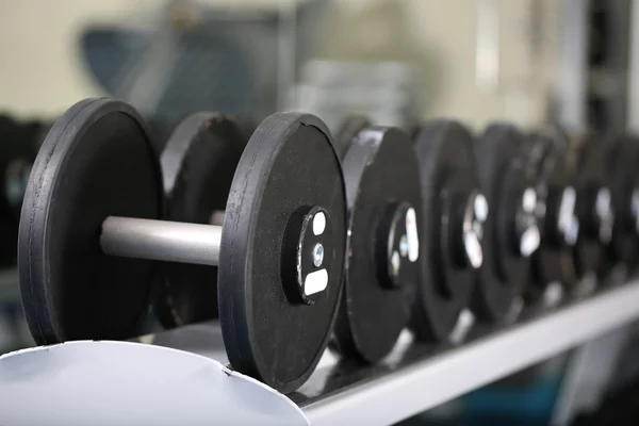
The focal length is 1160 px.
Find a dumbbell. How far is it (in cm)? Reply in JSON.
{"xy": [130, 235], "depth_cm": 92.5}
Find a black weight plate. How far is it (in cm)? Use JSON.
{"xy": [259, 249], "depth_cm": 84.0}
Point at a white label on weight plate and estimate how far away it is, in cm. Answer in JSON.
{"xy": [412, 234], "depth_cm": 103.8}
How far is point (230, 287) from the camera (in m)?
0.822
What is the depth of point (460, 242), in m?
1.116
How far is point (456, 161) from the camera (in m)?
1.176
